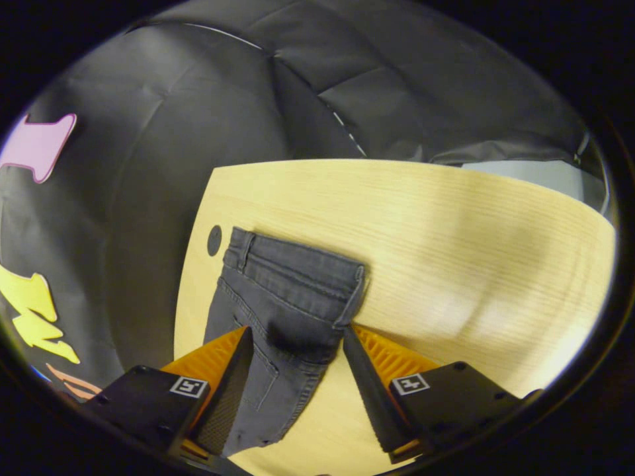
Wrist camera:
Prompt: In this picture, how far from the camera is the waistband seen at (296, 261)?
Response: About 16.3cm

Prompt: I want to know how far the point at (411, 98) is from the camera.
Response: About 50.6cm

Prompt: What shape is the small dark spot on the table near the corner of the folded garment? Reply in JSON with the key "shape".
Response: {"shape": "oval"}

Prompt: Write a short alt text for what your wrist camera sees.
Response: A pair of folded jeans lies on a light wooden table between two gripper fingers.

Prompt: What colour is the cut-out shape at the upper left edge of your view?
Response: It is a pinkish purple.

